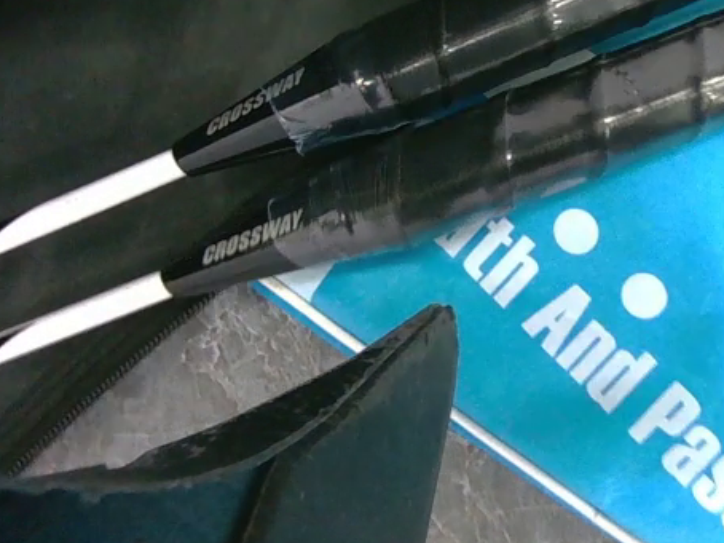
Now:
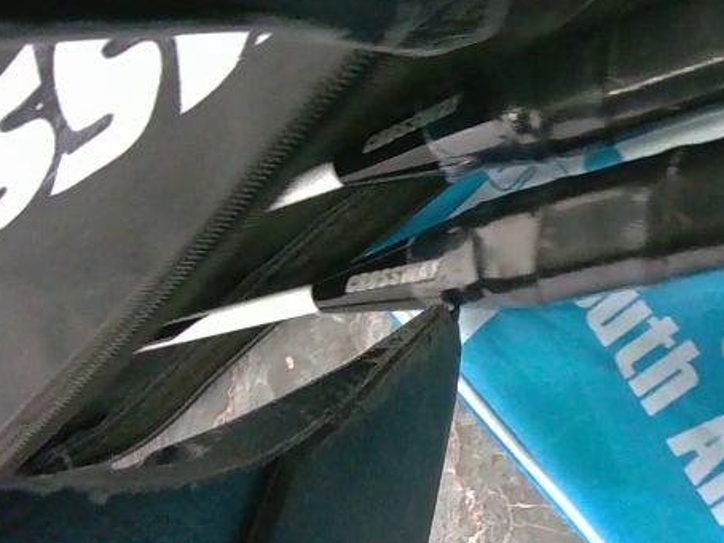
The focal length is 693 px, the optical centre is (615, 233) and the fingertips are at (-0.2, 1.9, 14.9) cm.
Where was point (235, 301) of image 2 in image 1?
[60, 307]
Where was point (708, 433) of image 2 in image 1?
[555, 310]
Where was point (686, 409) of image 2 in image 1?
[532, 295]
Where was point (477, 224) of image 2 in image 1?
[338, 173]
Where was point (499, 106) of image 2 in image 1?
[342, 72]
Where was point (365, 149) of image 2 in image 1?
[209, 131]
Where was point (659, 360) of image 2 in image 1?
[502, 258]
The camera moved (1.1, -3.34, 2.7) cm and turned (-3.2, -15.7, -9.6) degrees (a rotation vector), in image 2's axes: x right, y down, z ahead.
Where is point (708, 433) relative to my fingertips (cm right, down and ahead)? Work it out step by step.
Same point in image 1: (555, 310)
Lens distortion: small
Corrected for the turn = (555, 310) rotated by (3.2, 15.7, 9.6) degrees = (737, 277)
Parallax in y = 277 - 433 = -156 px
Pixels from centre = 277 - 233 = 44 px
Depth = (focal length × move down - pixels from centre × move ahead) / parallax = (693 × (-3.34) - 44 × 2.7) / (-156) = (-2314.62 - 118.8) / (-156) = -2433.42 / (-156) = 15.6 cm
Right of the camera = (x - centre x) × depth / focal length = (708 - 615) × 15.6 / 693 = 2.1 cm
Down from the camera = (y - centre y) × depth / focal length = (433 - 233) × 15.6 / 693 = 4.5 cm
Offset = (right, down, depth) - fingertips = (2.1, 4.5, 15.6) - (-0.2, 1.9, 14.9) = (2.3, 2.6, 0.7) cm
Would closing now pinch that exact spot? no
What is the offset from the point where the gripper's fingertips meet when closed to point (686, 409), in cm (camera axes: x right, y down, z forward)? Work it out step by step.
Same point in image 1: (532, 295)
Lens distortion: small
Corrected for the turn = (532, 295) rotated by (3.2, 15.7, 9.6) degrees = (716, 257)
Parallax in y = 257 - 409 = -152 px
Pixels from centre = 257 - 233 = 24 px
Depth = (focal length × move down - pixels from centre × move ahead) / parallax = (693 × (-3.34) - 24 × 2.7) / (-152) = (-2314.62 - 64.8) / (-152) = -2379.42 / (-152) = 15.7 cm
Right of the camera = (x - centre x) × depth / focal length = (686 - 615) × 15.7 / 693 = 1.6 cm
Down from the camera = (y - centre y) × depth / focal length = (409 - 233) × 15.7 / 693 = 4.0 cm
Offset = (right, down, depth) - fingertips = (1.6, 4.0, 15.7) - (-0.2, 1.9, 14.9) = (1.8, 2.1, 0.8) cm
Would closing now pinch that exact spot? no
